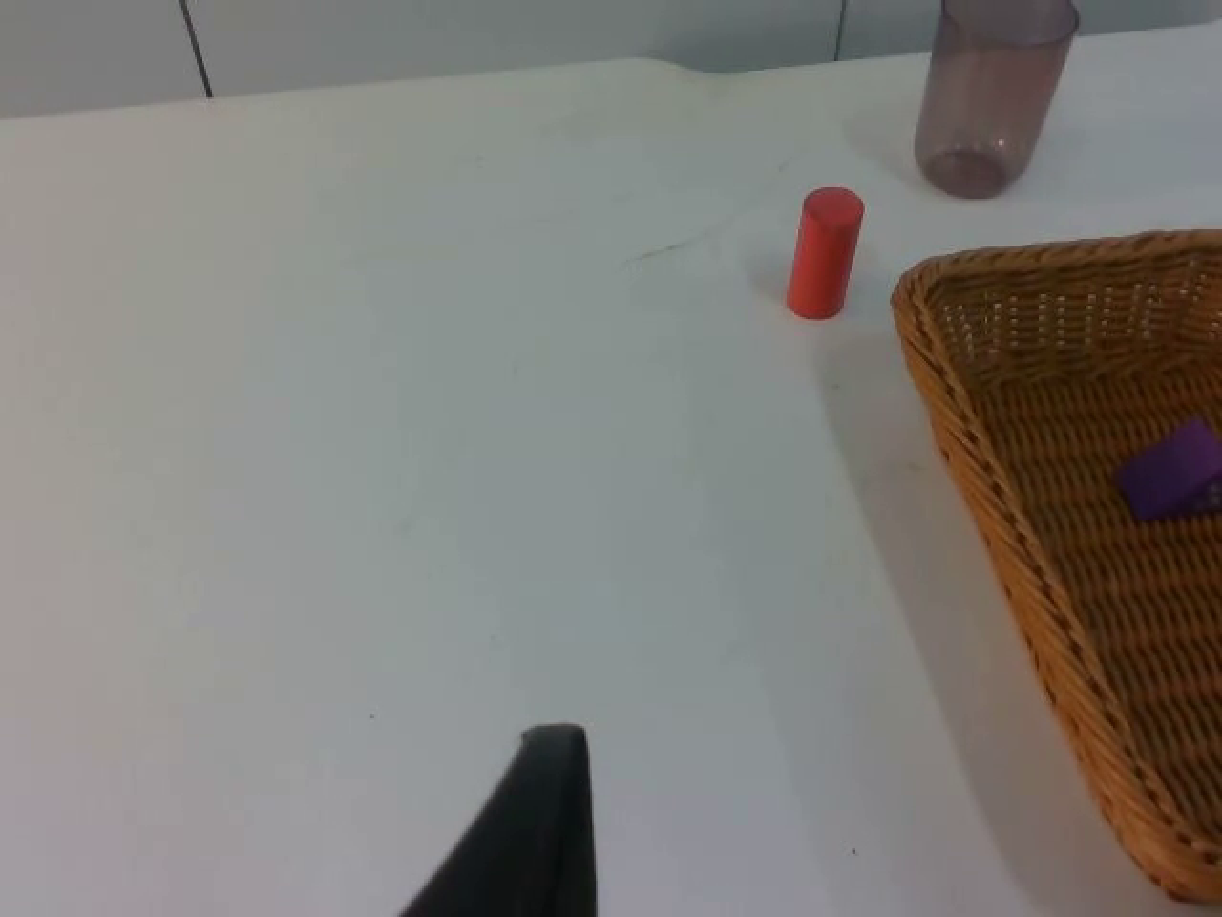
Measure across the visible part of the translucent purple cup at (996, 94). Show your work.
Actual size ≈ 6.6 cm
Endpoints: (928, 81), (1048, 105)
Size in the image = sqrt((1048 - 928)^2 + (105 - 81)^2) = 122 px
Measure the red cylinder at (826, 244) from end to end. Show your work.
Actual size ≈ 6.5 cm
Endpoints: (814, 317), (837, 187)
Size in the image = sqrt((837 - 814)^2 + (317 - 187)^2) = 132 px
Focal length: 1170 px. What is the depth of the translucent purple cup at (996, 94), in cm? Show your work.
Depth = focal length * actual size / size in the image = 1170 * 6.6 / 122 = 63.3 cm
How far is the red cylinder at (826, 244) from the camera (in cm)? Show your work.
Depth = focal length * actual size / size in the image = 1170 * 6.5 / 132 = 57.6 cm
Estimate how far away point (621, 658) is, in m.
0.467
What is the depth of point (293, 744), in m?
0.441
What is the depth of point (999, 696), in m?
0.456
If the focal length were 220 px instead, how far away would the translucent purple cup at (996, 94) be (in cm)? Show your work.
Depth = focal length * actual size / size in the image = 220 * 6.6 / 122 = 11.9 cm
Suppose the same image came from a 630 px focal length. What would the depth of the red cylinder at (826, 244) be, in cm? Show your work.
Depth = focal length * actual size / size in the image = 630 * 6.5 / 132 = 31.0 cm
